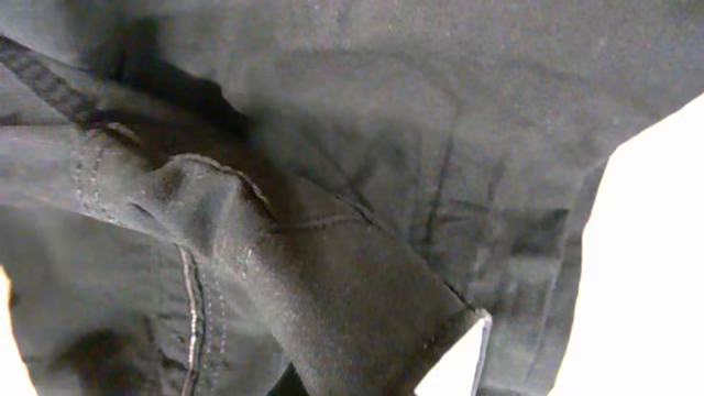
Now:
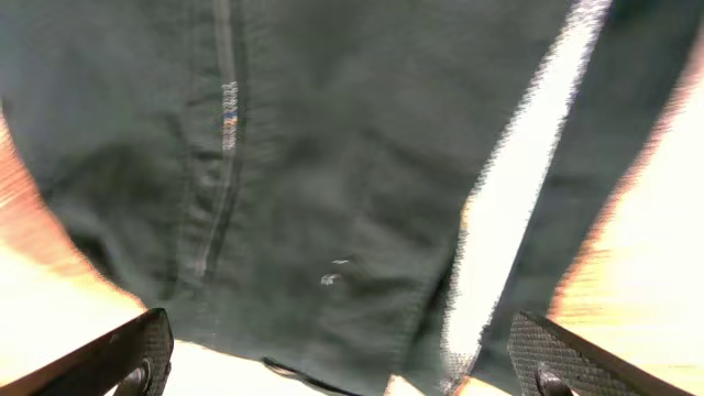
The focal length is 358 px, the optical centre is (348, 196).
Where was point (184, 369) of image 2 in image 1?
out of view
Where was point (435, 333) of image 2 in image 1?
out of view
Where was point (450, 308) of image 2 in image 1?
out of view
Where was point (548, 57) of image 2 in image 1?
out of view
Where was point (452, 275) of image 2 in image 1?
out of view
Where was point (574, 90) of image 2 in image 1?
out of view
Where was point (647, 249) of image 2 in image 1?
out of view
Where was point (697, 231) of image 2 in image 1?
out of view
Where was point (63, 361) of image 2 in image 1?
on the gripper
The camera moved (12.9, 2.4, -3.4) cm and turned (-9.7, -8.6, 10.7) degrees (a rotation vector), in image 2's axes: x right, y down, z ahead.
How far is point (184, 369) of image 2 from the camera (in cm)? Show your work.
In image 1: out of view, so can't triangulate
Depth by eye ≈ 35.2 cm
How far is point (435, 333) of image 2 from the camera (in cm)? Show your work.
In image 1: out of view, so can't triangulate
Depth by eye ≈ 19.9 cm
